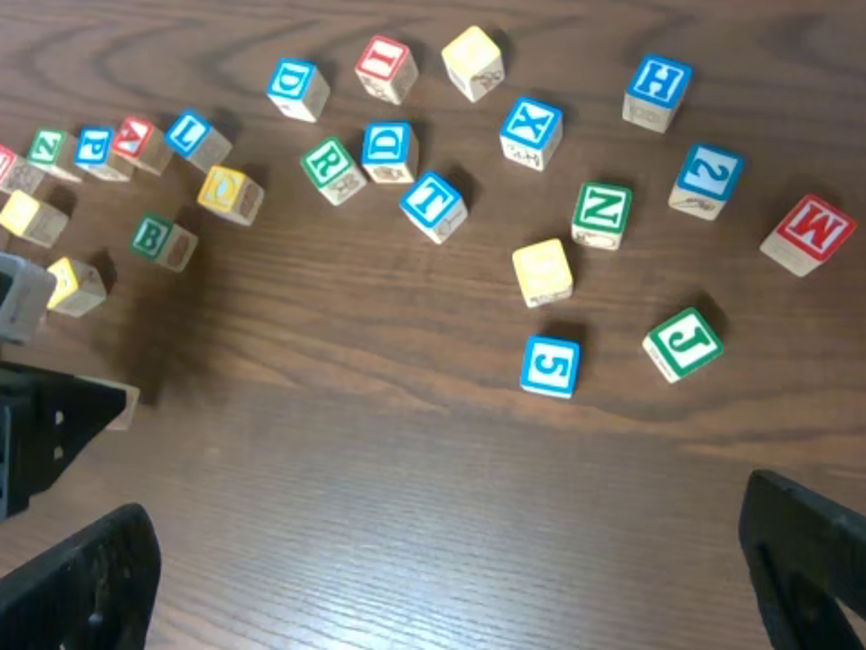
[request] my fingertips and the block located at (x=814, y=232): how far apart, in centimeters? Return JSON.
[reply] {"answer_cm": 32}
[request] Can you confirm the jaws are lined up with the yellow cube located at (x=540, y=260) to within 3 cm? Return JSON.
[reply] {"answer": false}
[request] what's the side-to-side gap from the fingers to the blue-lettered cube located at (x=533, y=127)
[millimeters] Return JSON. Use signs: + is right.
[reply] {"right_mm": 63}
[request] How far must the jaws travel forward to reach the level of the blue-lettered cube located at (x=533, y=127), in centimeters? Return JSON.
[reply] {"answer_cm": 32}
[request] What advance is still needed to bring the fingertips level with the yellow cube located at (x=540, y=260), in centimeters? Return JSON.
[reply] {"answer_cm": 26}
